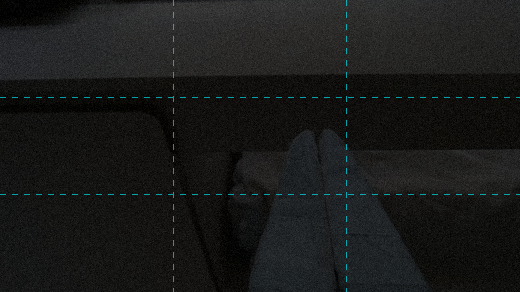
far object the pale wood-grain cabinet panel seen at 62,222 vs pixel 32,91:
the pale wood-grain cabinet panel seen at 62,222
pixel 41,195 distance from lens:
472 millimeters
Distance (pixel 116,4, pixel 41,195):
284 millimeters
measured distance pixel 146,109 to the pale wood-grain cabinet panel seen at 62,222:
251 millimeters
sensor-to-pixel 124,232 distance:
516 millimeters
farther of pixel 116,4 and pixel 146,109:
pixel 116,4
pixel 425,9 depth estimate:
456 millimeters
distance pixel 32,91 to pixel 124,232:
231 millimeters
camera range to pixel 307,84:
347 millimeters
